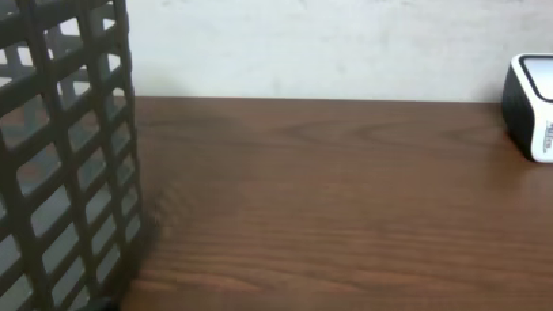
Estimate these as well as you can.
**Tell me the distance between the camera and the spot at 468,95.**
Around 57.8cm

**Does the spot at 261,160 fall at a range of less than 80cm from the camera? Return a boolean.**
True

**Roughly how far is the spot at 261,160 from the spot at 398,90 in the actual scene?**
Around 23.1cm

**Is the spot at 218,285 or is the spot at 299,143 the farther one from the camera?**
The spot at 299,143

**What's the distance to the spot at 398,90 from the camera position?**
Around 58.4cm

